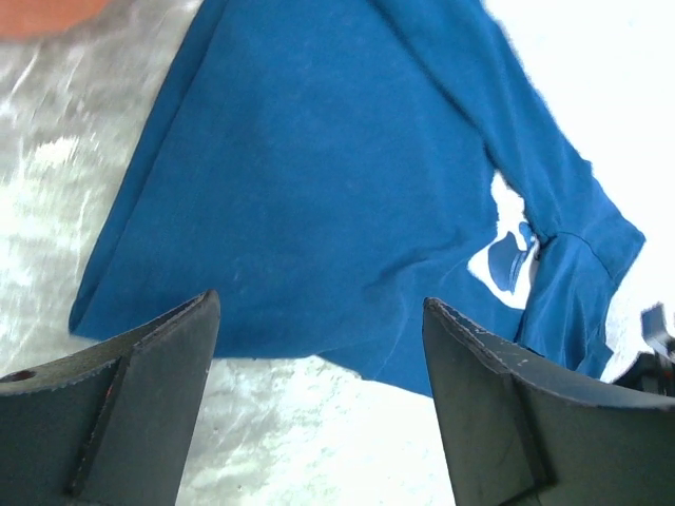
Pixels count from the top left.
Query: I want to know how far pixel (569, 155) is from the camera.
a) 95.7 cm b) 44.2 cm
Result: b)
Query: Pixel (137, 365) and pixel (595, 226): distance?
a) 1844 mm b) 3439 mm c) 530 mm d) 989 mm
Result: c)
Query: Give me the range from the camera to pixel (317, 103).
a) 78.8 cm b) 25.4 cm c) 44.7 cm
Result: b)
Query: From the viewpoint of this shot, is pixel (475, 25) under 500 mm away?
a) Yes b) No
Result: a)
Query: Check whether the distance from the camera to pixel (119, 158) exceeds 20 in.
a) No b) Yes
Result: a)
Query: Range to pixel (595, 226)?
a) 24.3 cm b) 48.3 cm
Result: b)
